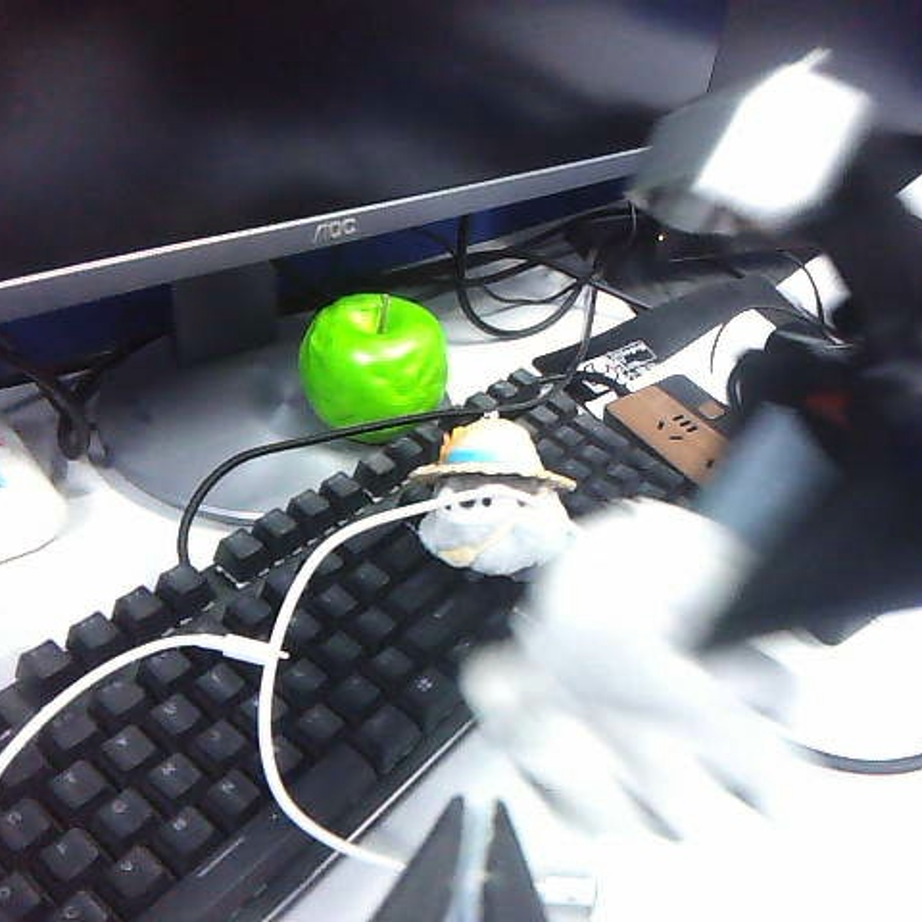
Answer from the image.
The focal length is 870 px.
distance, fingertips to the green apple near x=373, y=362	15.1 inches
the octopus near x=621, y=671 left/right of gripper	right
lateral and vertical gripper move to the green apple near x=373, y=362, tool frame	3.7 inches to the left, then 3.7 inches down
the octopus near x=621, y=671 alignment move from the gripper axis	0.9 inches to the right, then 2.3 inches down
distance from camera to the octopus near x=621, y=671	7.8 inches
